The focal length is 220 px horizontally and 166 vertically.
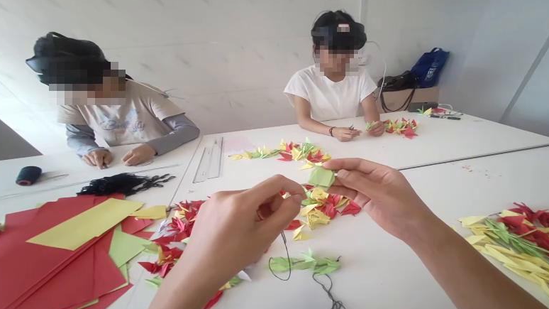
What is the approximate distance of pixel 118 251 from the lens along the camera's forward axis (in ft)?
1.581

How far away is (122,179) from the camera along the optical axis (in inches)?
28.46

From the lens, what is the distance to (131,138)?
1.154 meters

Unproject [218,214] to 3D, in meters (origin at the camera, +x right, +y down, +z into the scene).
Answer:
(-0.043, 0.064, 0.182)

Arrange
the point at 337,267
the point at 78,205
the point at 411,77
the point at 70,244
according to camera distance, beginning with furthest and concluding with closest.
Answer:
the point at 411,77, the point at 78,205, the point at 70,244, the point at 337,267

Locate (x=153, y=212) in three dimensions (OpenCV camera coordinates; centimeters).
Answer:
(-28.6, 18.9, 58.5)

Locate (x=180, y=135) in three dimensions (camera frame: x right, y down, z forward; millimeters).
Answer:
(-374, -99, 1017)

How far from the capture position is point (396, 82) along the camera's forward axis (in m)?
1.872

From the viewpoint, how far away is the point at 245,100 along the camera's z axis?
2067 millimetres

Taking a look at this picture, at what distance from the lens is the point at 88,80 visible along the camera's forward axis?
986 mm

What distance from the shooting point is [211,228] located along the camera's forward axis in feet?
0.585

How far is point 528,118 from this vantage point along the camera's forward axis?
117.3 centimetres

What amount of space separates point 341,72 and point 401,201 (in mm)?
1121

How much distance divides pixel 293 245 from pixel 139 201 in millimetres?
460

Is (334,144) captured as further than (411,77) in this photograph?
No

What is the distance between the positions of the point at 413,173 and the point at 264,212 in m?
0.566

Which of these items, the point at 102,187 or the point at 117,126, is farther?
the point at 117,126

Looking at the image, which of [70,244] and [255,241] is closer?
[255,241]

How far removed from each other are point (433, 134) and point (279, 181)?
0.849 meters

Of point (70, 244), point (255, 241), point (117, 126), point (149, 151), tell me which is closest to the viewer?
point (255, 241)

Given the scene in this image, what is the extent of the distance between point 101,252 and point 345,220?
49.7cm

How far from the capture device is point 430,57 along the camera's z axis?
1688mm

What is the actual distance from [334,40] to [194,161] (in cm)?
75.2
